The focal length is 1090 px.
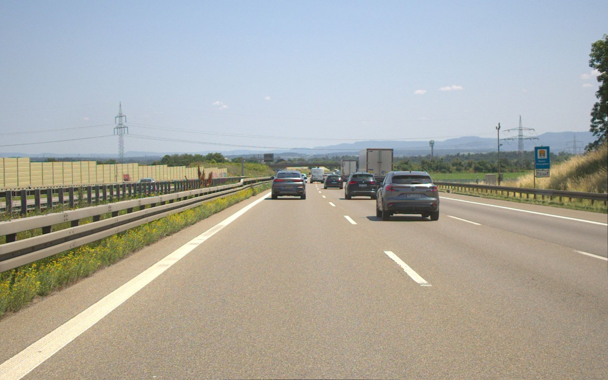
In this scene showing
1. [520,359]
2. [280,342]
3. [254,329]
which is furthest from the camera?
[254,329]

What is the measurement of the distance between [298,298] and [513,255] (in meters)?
7.82

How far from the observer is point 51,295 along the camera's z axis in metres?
13.1

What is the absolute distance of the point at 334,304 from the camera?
12.4 metres

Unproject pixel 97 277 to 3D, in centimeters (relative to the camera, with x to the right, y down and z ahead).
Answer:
(-290, 128, 1537)

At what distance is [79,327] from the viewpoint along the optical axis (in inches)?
412

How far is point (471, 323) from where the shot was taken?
11.0 meters

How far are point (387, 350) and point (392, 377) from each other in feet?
3.87

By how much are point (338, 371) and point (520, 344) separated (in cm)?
231

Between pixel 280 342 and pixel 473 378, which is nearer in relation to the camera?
pixel 473 378

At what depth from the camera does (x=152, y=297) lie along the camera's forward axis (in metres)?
12.9

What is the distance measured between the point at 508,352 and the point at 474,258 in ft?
32.4

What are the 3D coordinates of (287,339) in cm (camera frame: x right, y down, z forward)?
(-14, 139, 986)

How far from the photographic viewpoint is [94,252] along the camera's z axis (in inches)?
643

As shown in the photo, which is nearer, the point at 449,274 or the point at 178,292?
the point at 178,292

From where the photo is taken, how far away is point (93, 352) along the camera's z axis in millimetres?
9015

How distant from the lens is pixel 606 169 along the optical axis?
63918 mm

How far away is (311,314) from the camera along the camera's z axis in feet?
37.8

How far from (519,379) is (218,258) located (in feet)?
36.0

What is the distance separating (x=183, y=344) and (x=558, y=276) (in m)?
8.07

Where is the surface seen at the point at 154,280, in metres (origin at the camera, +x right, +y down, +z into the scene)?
(-2.03, 1.28, 14.92)

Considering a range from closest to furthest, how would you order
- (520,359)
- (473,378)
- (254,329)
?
(473,378), (520,359), (254,329)
